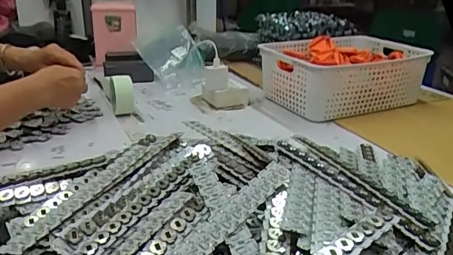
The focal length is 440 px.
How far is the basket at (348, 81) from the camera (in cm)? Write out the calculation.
Edge pixels: (262, 68), (433, 53)
Real size: about 41.0 cm
Size in the image = sqrt((433 - 262)^2 + (68 - 53)^2) = 172 px
Distance = focal length * real size / size in the image = 440 * 41.0 / 172 = 104.9 cm
